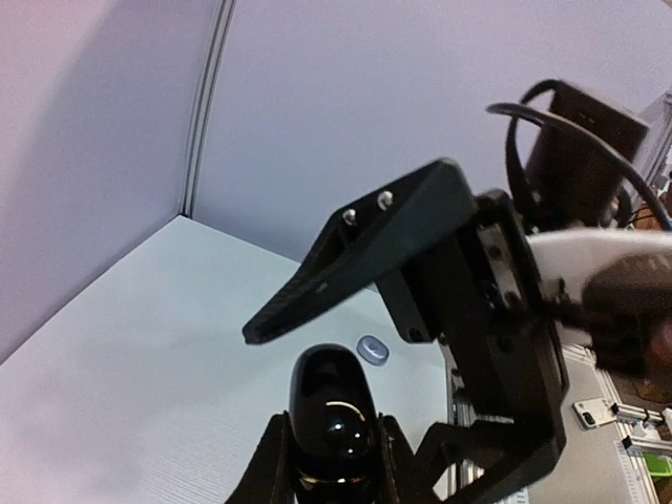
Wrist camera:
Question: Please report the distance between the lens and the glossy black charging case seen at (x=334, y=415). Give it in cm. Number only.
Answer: 7.8

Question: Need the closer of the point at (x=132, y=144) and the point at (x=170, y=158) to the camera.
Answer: point at (x=132, y=144)

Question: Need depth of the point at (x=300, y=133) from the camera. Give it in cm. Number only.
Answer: 75.3

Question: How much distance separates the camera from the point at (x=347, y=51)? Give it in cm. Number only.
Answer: 65.3

